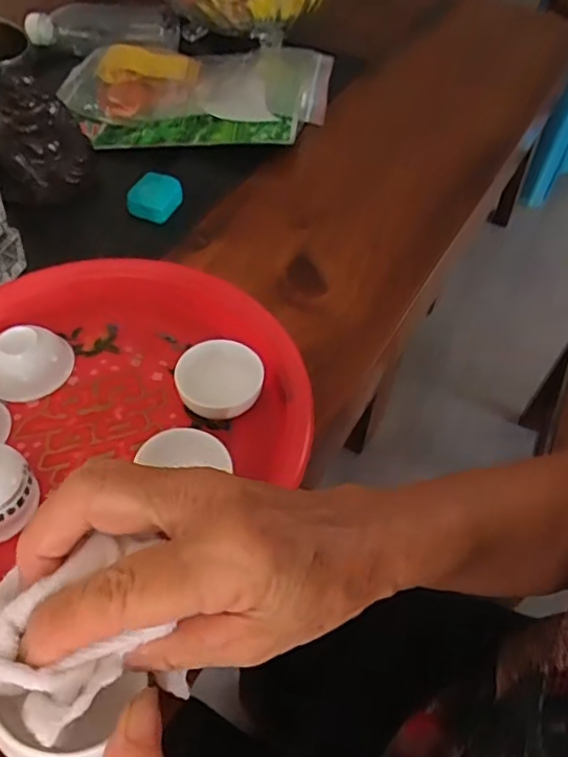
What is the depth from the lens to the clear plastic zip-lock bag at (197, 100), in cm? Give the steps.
Edges: (58, 96), (328, 96)
Real size across the view ≈ 27.4 cm
Size in the image = 328 - 58 = 270 px
Focal length ≈ 630 px
Distance from the camera = focal length · real size / size in the image = 630 · 27.4 / 270 = 63.9 cm
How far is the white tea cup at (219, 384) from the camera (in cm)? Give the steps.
Edges: (173, 378), (264, 378)
Real size across the view ≈ 5.7 cm
Size in the image = 264 - 173 = 91 px
Distance from the camera = focal length · real size / size in the image = 630 · 5.7 / 91 = 39.5 cm
